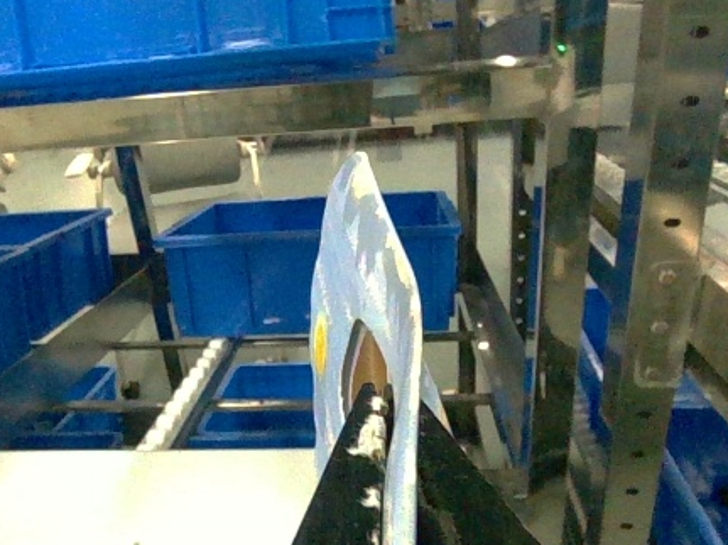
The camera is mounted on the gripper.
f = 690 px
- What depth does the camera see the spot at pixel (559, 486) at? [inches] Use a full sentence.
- The depth of the spot at pixel (559, 486) is 28.5 inches.
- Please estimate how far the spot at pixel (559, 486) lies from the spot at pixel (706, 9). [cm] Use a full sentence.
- The direct distance between the spot at pixel (559, 486) and the spot at pixel (706, 9) works out to 47.6 centimeters.
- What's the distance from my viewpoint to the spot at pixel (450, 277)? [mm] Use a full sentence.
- Measured from the camera, the spot at pixel (450, 277) is 1059 millimeters away.
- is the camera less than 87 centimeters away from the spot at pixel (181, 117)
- Yes
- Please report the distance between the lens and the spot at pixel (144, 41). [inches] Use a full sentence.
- The estimated depth of the spot at pixel (144, 41) from the camera is 19.7 inches.
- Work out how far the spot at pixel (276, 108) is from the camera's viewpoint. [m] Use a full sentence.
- Seen from the camera, the spot at pixel (276, 108) lies at a depth of 0.507 meters.
